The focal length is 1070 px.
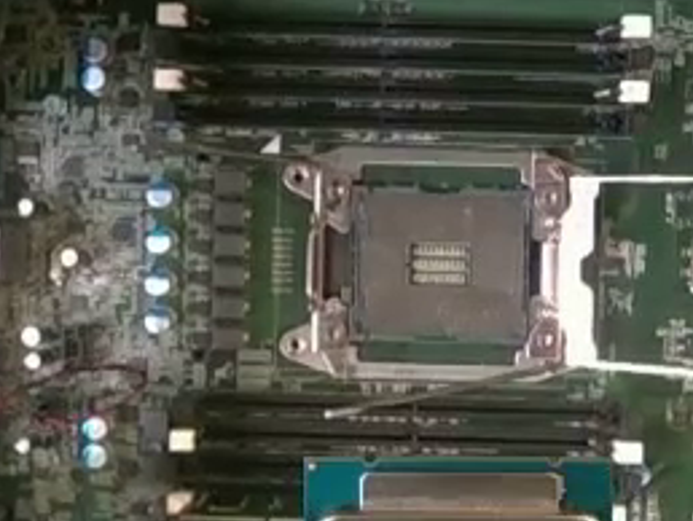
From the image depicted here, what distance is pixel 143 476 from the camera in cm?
36.0

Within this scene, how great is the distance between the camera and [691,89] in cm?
34.9

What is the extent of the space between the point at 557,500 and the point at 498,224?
19.7cm

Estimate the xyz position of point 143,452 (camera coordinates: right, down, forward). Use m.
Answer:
(-0.068, 0.064, 0.358)

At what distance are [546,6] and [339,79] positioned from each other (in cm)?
7.2

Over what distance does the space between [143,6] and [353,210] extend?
0.319ft

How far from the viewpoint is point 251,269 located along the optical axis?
13.96 inches

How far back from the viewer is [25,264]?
1.163 ft

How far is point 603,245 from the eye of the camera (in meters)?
0.351

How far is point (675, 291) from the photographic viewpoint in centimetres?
35.2

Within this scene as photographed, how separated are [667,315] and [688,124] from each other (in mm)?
64

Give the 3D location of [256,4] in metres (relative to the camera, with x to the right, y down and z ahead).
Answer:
(-0.030, -0.085, 0.351)

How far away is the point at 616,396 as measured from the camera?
1.160 feet

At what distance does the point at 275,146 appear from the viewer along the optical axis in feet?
1.161

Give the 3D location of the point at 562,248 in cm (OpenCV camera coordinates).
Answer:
(7.0, -0.4, 34.4)

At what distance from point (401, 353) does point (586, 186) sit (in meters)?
0.082

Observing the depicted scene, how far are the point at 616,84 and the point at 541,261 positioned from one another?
62mm

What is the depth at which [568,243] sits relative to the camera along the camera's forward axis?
343 millimetres
